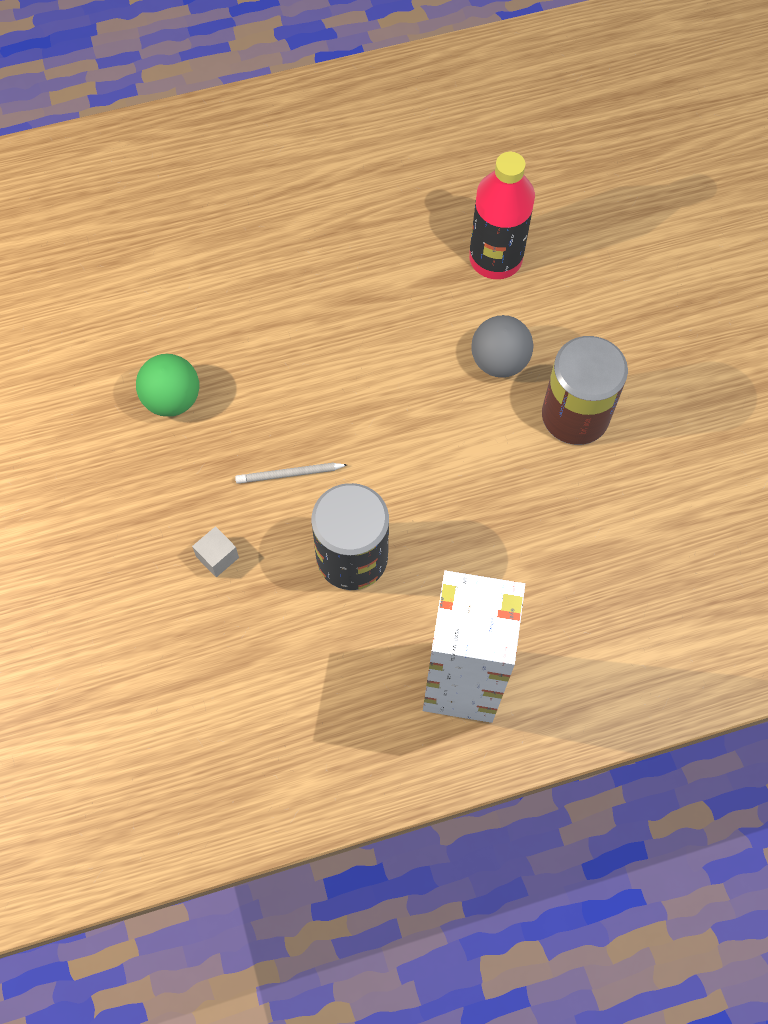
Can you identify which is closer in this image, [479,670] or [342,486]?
[479,670]

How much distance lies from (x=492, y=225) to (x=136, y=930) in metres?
1.149

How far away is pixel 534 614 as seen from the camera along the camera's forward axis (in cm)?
125.8

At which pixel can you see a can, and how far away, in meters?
(584, 389), 1.233 meters

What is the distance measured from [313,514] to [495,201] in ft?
1.287

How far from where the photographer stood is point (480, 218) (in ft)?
4.358

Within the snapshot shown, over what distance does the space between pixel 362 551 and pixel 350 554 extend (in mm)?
12

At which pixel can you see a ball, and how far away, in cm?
[502, 346], 130.6 cm

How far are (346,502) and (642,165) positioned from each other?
0.603 meters

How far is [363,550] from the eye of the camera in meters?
1.168

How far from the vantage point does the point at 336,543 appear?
116.8cm

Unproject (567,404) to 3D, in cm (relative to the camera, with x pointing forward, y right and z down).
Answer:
(125.7, 18.6, -10.9)

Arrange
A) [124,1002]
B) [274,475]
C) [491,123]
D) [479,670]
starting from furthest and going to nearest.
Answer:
[124,1002], [491,123], [274,475], [479,670]

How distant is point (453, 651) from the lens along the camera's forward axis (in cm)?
102.4

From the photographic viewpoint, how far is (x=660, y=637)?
4.099 ft

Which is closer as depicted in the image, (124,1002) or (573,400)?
(573,400)

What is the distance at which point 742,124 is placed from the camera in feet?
4.916

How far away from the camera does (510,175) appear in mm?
1264

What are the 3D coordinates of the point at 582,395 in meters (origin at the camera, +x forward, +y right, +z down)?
(1.232, 0.197, -0.116)
